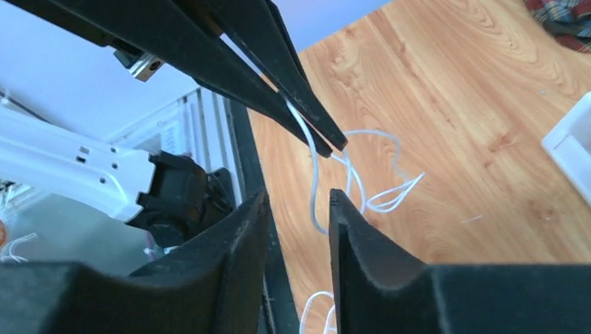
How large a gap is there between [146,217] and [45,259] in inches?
14.88

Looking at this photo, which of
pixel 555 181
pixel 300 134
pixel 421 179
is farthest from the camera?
pixel 421 179

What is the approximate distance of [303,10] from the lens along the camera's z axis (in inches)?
25.28

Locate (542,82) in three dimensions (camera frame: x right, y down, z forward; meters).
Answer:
(0.290, -0.099, 0.436)

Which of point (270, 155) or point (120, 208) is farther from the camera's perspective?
point (270, 155)

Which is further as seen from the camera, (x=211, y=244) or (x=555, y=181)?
(x=555, y=181)

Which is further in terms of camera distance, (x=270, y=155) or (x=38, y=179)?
(x=270, y=155)

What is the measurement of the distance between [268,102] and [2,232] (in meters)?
0.789

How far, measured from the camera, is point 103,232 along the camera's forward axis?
2.084 feet

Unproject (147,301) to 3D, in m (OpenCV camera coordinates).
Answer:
(-0.017, 0.015, 0.046)

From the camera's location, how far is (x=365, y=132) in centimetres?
51.2

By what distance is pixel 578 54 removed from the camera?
432 mm

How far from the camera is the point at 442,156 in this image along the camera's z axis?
448 mm

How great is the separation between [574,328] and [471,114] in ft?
1.554

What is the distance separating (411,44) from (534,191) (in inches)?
10.91

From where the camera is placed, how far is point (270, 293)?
0.464 m

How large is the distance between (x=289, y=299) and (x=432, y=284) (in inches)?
17.32

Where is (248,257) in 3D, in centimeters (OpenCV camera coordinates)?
(-1.2, 2.2, 9.9)

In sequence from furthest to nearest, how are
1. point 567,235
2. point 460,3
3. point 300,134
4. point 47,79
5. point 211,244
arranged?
1. point 47,79
2. point 460,3
3. point 567,235
4. point 300,134
5. point 211,244

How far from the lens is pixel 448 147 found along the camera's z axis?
0.450 meters

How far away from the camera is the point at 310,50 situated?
645 mm

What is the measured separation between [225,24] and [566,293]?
0.122 m

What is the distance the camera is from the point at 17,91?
64.5 cm
